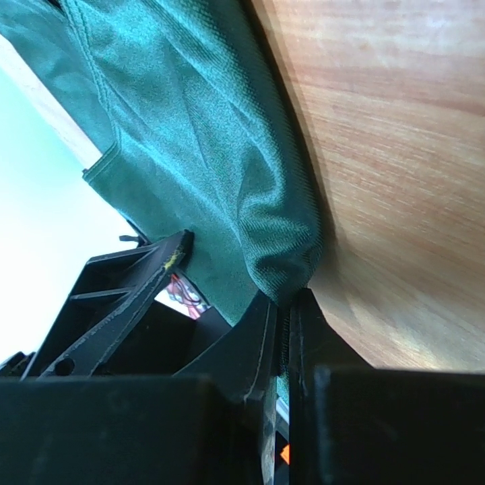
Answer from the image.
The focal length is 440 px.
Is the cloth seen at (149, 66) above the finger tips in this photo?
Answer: Yes.
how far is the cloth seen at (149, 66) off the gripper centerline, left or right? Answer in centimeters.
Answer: 4.0 cm to the left, approximately.
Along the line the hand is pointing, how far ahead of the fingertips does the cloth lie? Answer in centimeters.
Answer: The cloth: 4.3 cm.
